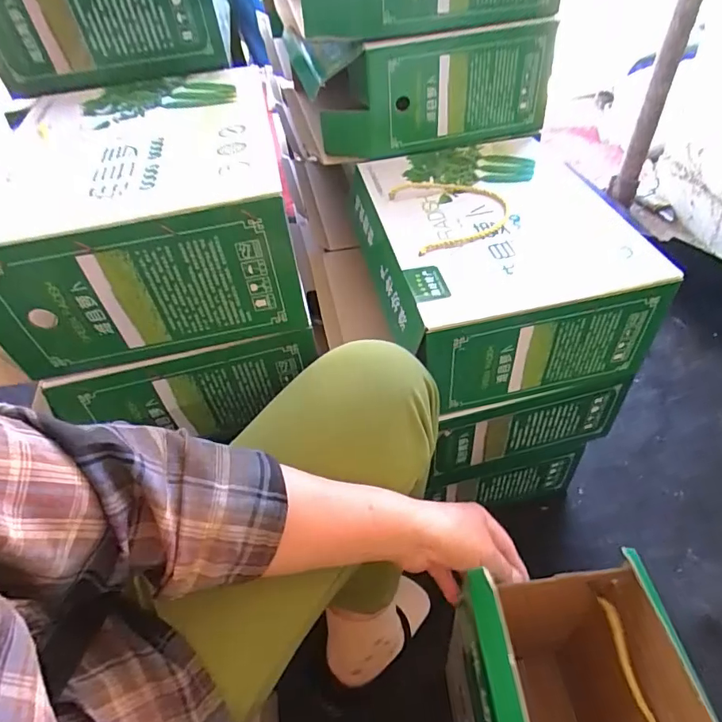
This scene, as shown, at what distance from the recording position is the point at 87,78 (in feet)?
2.00

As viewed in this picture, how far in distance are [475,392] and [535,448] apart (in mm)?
171

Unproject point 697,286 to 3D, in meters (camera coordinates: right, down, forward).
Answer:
(0.703, -0.155, 1.031)

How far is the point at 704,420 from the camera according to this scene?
86.0cm

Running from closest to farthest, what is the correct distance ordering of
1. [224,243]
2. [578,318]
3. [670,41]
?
[224,243] → [578,318] → [670,41]

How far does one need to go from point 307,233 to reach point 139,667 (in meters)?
1.01

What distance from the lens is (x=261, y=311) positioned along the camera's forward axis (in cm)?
44.9

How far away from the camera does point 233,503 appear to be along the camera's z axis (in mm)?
315

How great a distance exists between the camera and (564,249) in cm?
58.6

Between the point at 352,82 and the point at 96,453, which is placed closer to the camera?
the point at 96,453

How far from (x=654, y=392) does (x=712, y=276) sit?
0.32m

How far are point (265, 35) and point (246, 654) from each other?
1349mm

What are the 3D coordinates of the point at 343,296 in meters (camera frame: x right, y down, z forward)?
(-0.031, -0.114, 0.868)

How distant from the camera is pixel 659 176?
4.432 ft

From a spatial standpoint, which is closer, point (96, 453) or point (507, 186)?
point (96, 453)

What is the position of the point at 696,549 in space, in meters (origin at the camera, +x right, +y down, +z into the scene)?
(0.480, 0.270, 0.705)

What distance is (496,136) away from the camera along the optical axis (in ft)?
2.46

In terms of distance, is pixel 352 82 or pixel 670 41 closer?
pixel 352 82

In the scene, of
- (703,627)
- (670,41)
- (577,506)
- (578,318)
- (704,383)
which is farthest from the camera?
(670,41)

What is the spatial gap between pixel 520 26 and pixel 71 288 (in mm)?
664

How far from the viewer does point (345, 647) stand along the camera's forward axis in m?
0.54

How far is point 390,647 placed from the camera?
0.55m

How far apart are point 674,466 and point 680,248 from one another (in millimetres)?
483
